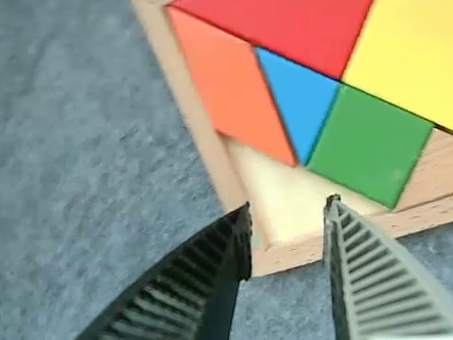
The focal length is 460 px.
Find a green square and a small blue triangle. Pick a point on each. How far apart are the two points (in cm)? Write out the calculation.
Green square: pixel (371, 144), depth ~ 16.7 cm
Small blue triangle: pixel (298, 94), depth ~ 16.9 cm
Offset in the image plane ~ 3.2 cm
Depth offset = 16.9 - 16.7 = 0.2 cm
Distance = sqrt(offset in the image plane**2 + depth offset**2) = sqrt(3.2**2 + 0.2**2) = 3.2 cm
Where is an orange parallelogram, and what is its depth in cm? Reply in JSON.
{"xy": [227, 85], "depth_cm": 17.3}
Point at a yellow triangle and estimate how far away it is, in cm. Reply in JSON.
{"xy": [431, 40], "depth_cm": 15.7}
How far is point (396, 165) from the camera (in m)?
0.167
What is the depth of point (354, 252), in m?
0.103
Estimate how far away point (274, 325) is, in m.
0.197
